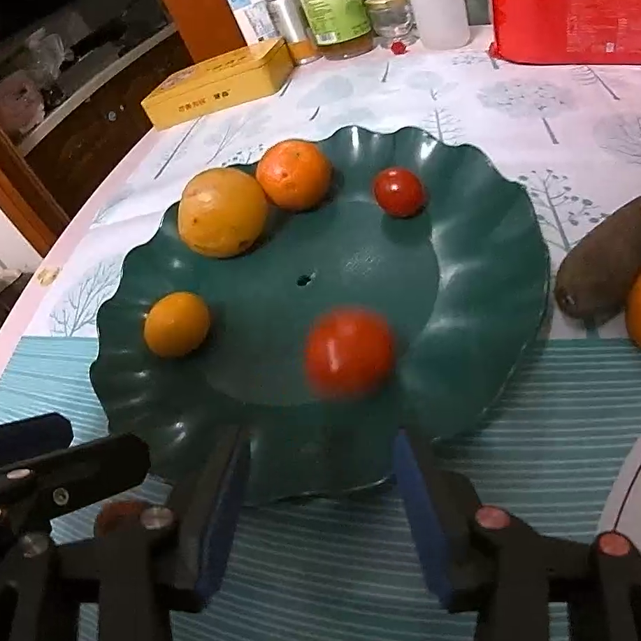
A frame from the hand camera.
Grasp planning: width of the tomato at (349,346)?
About 3.4 cm
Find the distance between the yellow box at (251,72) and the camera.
About 41.9 cm
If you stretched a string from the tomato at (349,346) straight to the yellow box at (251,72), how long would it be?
About 40.4 cm
